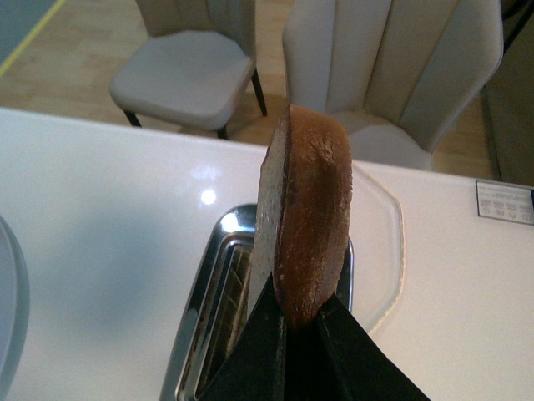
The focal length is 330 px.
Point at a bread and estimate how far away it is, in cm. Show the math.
Position in the image: (304, 195)
Endpoints: (293, 330), (312, 111)
Span in the image = sqrt((312 - 293)^2 + (330 - 111)^2) = 220 px
Actual span ≈ 5.6 cm
Distance = focal length * actual span / span in the image = 330 * 5.6 / 220 = 8.4 cm
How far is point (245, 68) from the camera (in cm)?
117.3
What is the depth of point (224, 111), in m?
1.089
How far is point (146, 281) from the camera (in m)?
0.524
